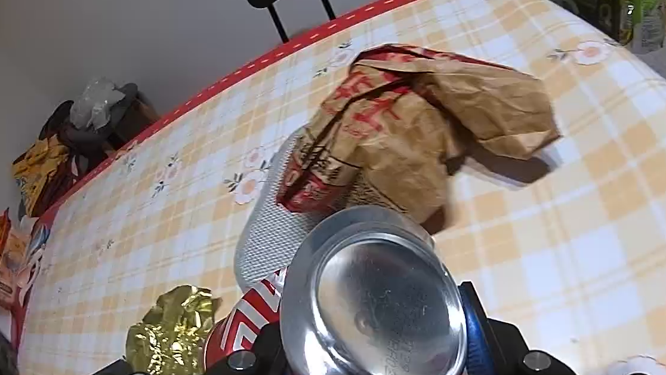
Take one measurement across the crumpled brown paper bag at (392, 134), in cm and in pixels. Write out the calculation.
Physical size ~ 13.4 cm
Opposite edges: (308, 122), (534, 156)
Size in the image = sqrt((534 - 308)**2 + (156 - 122)**2) = 229 px
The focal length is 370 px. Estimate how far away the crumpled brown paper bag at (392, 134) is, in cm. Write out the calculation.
Depth = focal length * physical size / size in the image = 370 * 13.4 / 229 = 21.7 cm
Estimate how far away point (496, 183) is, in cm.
22.9
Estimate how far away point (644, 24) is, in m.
0.998
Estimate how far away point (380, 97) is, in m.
0.212
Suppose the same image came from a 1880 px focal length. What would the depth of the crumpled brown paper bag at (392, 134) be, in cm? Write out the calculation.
Depth = focal length * physical size / size in the image = 1880 * 13.4 / 229 = 110.0 cm
